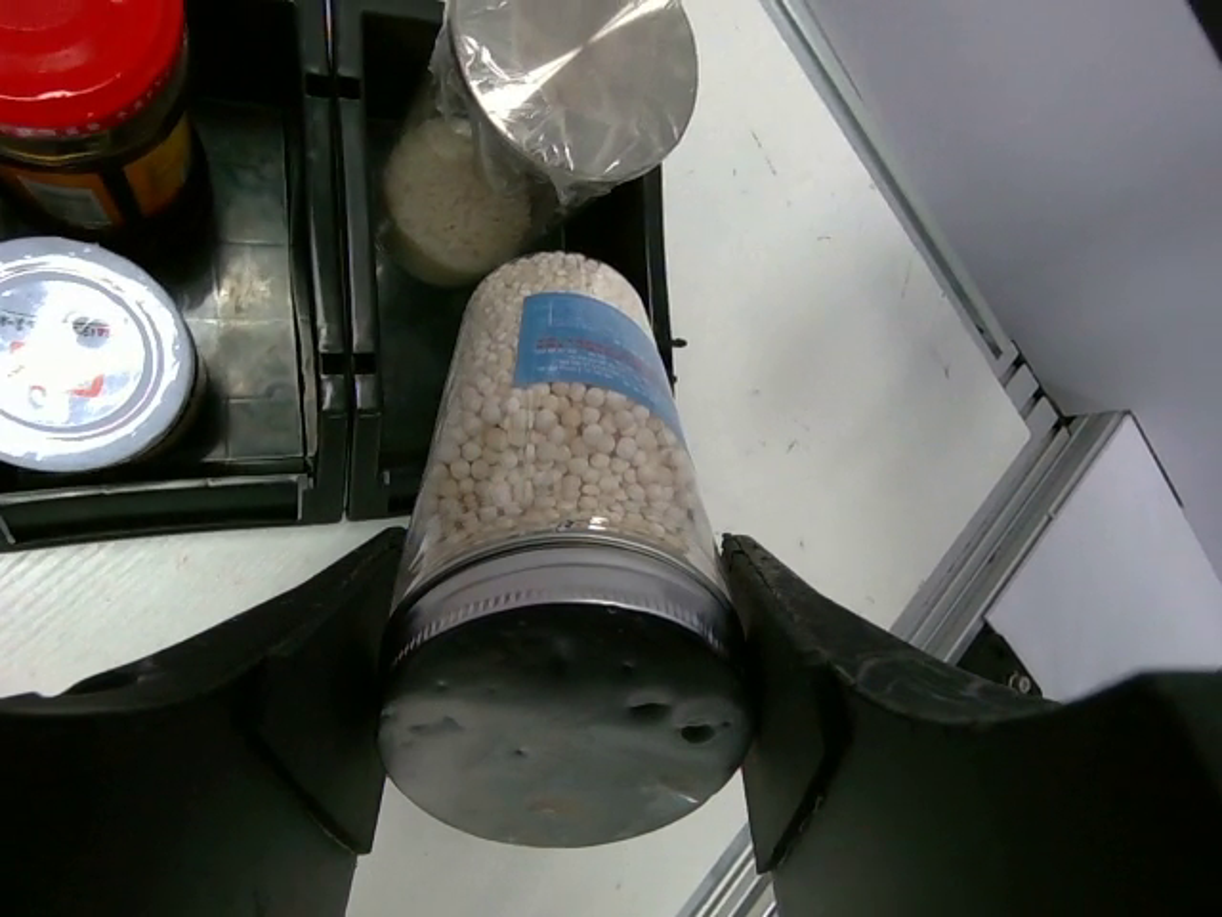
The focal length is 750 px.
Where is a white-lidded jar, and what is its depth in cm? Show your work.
Location: (86, 373)
Endpoints: (99, 247), (99, 469)
Span in pixels = 469 - 247 = 222 px
Actual span ≈ 5.9 cm
Depth = focal length * actual span / span in pixels = 750 * 5.9 / 222 = 19.9 cm
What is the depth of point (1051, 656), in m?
0.499
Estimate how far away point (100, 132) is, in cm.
17.1
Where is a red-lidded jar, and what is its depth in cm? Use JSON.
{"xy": [86, 77], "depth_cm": 16.2}
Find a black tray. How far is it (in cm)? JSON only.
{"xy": [361, 287], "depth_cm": 24.3}
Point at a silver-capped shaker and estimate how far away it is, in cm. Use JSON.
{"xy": [558, 440], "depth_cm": 12.8}
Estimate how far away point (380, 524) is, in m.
0.321
